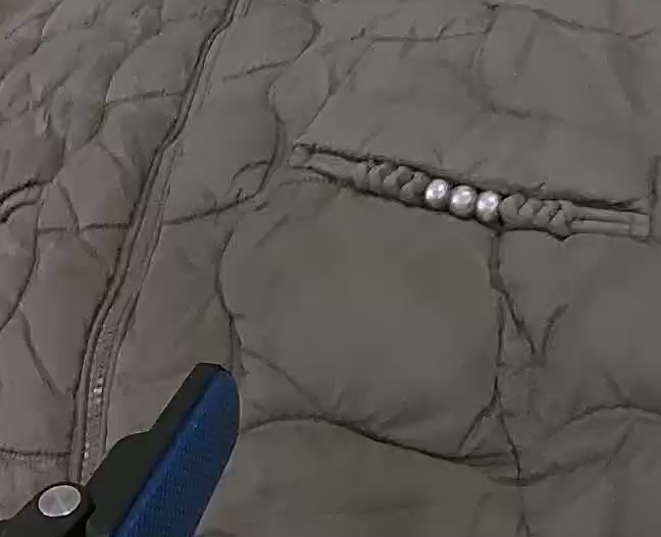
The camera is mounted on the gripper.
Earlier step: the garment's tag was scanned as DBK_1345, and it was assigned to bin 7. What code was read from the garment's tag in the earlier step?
The tag was scanned as DBK_1345.

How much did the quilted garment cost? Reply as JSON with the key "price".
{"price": "can't tell from the photo"}

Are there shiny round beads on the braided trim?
Yes, the braided trim has shiny round beads on it.

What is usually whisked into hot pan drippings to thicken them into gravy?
Flour or a cornstarch slurry.

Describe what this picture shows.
A blue and black gripper finger reaches over a dull olive-grey quilted garment with a zipper and a braided trim holding three pearly beads.

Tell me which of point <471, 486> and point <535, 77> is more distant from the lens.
point <535, 77>

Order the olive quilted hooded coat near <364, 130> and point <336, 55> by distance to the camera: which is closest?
olive quilted hooded coat near <364, 130>

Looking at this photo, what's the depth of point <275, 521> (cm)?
16.2

